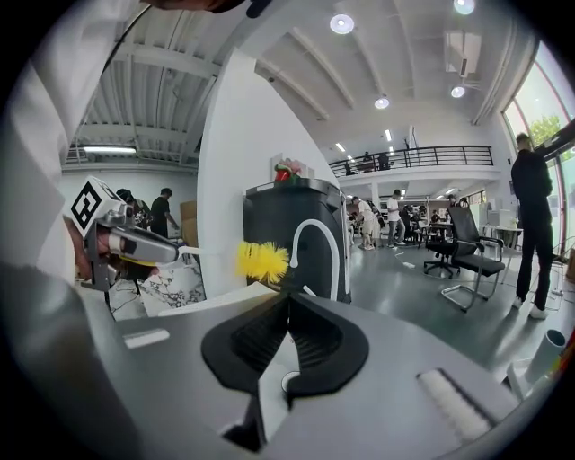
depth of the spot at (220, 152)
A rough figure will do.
That's 68 cm.
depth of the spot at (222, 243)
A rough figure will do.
That's 73 cm.
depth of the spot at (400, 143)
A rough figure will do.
That's 381 cm.
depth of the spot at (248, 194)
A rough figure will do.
That's 78 cm.
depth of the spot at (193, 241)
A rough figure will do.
That's 153 cm.
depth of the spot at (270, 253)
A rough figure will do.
That's 22 cm.
